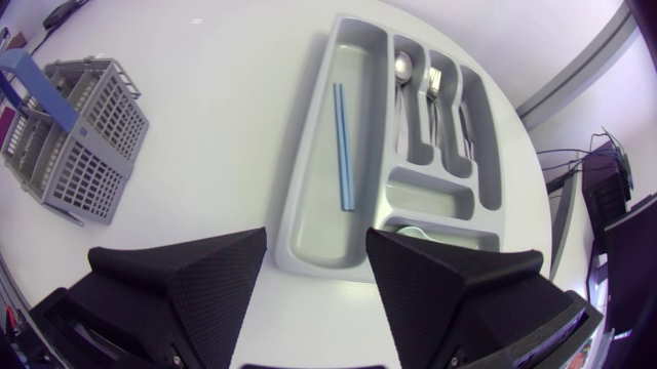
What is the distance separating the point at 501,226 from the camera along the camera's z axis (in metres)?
0.238

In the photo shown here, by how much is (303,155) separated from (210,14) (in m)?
0.373

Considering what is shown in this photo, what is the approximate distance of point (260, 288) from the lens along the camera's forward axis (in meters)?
0.206

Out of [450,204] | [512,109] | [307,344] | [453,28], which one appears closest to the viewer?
[307,344]

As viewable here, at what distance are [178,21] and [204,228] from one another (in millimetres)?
408

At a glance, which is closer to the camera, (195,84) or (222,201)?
(222,201)

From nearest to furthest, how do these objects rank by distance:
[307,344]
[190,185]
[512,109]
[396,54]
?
[307,344]
[190,185]
[396,54]
[512,109]

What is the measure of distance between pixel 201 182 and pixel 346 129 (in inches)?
7.14

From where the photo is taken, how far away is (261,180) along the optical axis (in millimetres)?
246

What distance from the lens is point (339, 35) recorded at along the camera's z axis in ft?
1.074

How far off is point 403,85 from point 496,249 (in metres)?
0.280

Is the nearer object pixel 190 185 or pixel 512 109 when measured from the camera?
pixel 190 185

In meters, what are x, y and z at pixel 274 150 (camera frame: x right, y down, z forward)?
(-0.051, -0.026, 0.262)

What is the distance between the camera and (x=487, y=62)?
529mm

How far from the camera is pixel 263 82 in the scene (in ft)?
0.969

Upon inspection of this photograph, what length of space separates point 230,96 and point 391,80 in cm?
20.6

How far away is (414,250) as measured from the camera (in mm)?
70

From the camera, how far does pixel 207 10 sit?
0.346 meters

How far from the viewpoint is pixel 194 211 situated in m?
0.220

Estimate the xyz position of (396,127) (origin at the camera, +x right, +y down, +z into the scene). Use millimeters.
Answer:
(104, -61, 299)

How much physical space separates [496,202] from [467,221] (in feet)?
0.240

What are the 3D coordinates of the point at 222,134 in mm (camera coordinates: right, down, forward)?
(-115, -45, 257)

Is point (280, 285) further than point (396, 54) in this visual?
No
